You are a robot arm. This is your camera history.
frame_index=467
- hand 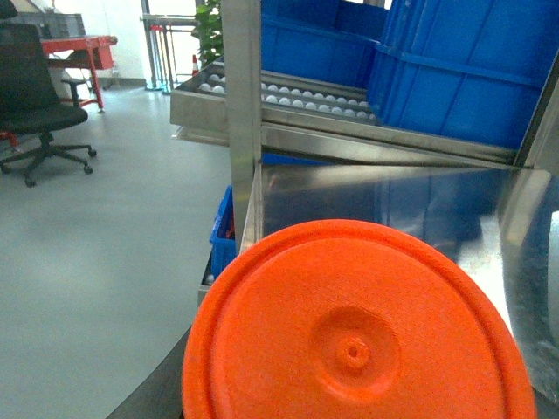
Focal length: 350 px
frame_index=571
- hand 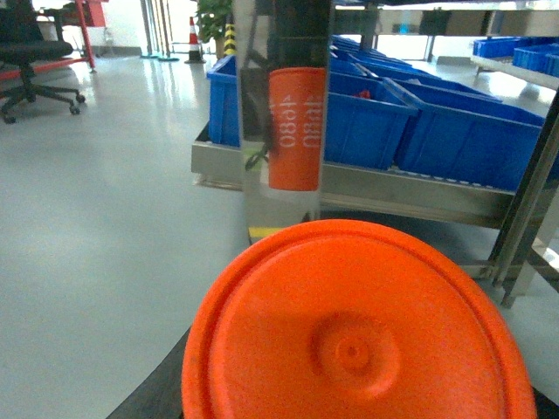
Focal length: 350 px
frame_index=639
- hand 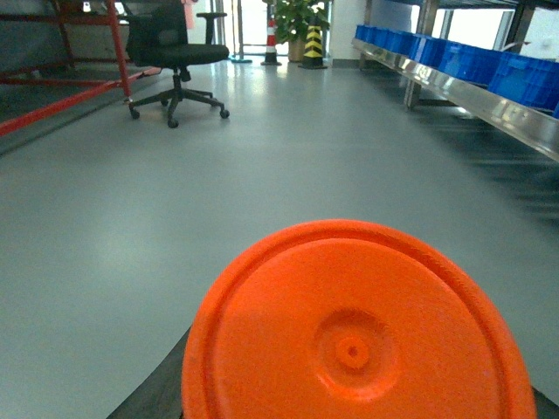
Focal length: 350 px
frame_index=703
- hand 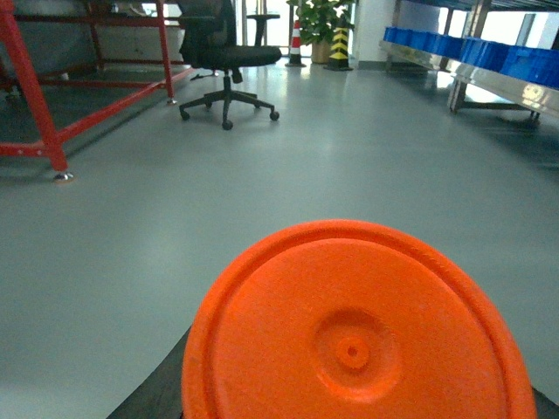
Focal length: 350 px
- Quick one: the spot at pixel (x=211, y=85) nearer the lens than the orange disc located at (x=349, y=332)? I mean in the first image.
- No
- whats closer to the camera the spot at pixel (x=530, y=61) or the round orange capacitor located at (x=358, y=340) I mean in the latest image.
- The nearer one is the round orange capacitor located at (x=358, y=340).
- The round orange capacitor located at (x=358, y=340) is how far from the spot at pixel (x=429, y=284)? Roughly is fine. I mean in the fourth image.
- Roughly 2 centimetres in a straight line.
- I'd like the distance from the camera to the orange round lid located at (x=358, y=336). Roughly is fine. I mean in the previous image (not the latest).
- The depth is 7 centimetres.
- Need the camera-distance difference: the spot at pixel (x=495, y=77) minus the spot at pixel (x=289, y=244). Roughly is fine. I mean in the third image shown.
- It's 136 centimetres farther away.
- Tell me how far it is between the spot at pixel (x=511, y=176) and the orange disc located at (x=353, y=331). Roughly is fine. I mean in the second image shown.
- Just about 101 centimetres.
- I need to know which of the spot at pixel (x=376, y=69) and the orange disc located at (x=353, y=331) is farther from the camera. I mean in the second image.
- Probably the spot at pixel (x=376, y=69).
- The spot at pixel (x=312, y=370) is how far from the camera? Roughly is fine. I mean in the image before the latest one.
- Somewhere near 7 centimetres.
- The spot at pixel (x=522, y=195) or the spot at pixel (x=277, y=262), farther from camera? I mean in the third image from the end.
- I'd go with the spot at pixel (x=522, y=195).
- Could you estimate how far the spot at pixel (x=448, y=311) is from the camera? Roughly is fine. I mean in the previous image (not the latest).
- 7 centimetres from the camera.
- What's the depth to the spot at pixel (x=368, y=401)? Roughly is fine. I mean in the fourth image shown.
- 7 centimetres from the camera.
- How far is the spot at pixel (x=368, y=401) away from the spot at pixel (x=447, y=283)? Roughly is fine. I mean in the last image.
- Somewhere around 3 centimetres.
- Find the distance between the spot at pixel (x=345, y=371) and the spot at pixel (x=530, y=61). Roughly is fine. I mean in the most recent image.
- ~212 centimetres
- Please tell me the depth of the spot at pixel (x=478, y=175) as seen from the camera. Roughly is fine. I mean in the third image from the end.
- 89 centimetres from the camera.
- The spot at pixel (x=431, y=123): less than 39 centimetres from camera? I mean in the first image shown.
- No
